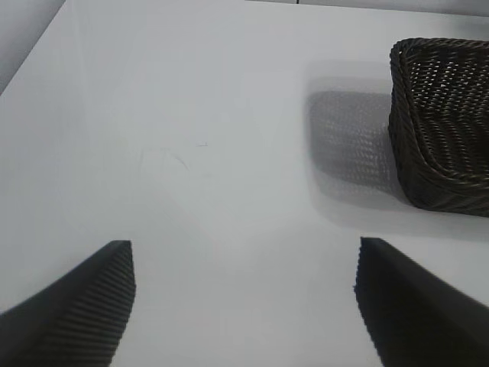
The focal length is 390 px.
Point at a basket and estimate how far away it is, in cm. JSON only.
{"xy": [438, 118], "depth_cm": 49.4}
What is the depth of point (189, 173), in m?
0.433
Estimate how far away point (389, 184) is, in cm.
43.8
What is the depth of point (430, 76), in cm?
46.0
